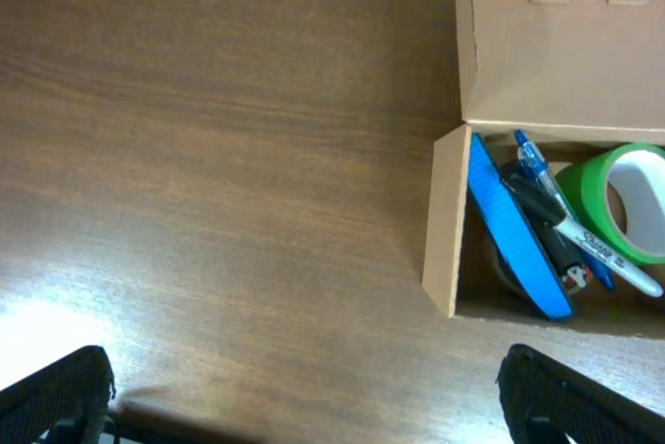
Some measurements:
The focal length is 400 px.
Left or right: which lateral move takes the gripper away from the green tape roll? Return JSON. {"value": "left"}
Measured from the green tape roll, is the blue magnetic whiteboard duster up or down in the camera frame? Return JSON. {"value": "down"}
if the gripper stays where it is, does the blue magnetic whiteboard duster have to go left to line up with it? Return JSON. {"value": true}
